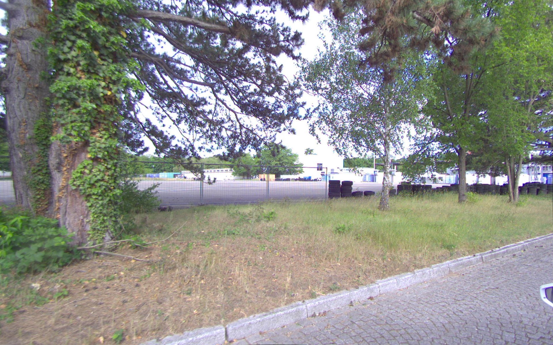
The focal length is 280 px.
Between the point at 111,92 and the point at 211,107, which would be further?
the point at 211,107

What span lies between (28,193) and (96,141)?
100 inches

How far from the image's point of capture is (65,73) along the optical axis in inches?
146

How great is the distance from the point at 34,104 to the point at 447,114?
49.1 ft

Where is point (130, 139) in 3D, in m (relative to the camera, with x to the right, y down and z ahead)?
(-6.06, -1.40, 11.61)

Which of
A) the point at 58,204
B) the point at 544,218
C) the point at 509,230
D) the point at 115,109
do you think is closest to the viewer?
the point at 58,204

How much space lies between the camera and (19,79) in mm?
5389

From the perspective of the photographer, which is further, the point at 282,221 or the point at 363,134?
the point at 363,134

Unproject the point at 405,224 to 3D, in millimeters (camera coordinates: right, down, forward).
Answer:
(2839, 1063, 6332)

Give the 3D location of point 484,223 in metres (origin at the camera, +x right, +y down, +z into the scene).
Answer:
(5.70, 1.31, 7.85)

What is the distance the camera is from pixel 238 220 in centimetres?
684

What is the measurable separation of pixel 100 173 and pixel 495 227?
881cm

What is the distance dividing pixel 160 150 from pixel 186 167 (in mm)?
1140

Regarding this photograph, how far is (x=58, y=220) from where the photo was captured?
147 inches

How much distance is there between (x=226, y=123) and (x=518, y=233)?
919cm

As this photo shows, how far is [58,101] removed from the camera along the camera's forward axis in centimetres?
373

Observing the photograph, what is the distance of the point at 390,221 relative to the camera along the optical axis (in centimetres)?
639

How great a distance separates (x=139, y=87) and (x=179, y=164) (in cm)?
817

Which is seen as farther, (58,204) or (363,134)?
(363,134)

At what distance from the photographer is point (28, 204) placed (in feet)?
16.8

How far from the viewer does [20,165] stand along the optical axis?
5.11m

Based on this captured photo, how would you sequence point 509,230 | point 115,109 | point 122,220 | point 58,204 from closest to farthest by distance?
point 58,204, point 115,109, point 122,220, point 509,230

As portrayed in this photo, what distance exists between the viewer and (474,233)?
661cm
